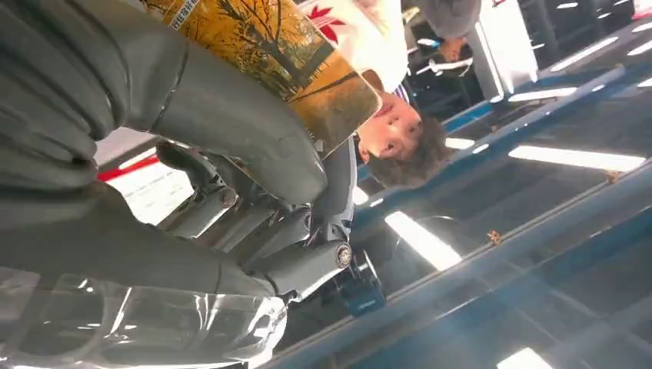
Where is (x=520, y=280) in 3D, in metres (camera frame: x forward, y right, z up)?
(2.155, 1.265, -0.612)

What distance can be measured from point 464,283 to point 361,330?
826 mm

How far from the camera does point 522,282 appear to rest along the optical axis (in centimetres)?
216.0

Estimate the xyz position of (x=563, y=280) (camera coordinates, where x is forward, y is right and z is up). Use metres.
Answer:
(2.196, 1.579, -0.625)

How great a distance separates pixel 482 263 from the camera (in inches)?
95.19

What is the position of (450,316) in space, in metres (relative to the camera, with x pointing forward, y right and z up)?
(2.174, 0.819, -0.849)

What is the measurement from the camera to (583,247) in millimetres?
2137

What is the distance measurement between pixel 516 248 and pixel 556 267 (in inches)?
11.66

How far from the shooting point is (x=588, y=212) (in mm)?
2409

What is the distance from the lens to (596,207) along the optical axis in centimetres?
240.6

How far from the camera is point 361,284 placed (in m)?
2.235

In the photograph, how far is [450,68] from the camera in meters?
2.189

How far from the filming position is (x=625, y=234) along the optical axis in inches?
84.37

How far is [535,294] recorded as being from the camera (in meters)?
2.202
